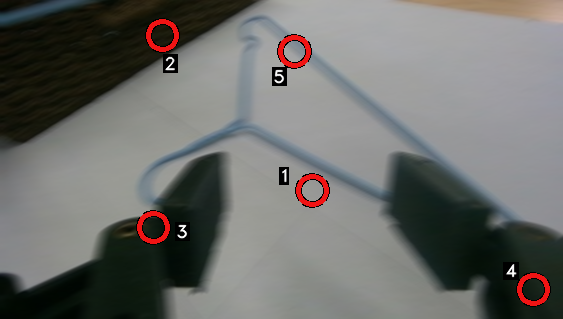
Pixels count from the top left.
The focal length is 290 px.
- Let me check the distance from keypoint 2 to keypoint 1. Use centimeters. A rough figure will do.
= 28
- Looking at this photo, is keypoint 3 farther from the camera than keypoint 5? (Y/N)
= N
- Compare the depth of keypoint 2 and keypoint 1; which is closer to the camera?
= keypoint 1
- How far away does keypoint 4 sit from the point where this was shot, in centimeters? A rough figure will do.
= 5
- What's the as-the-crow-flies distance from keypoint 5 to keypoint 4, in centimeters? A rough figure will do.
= 31
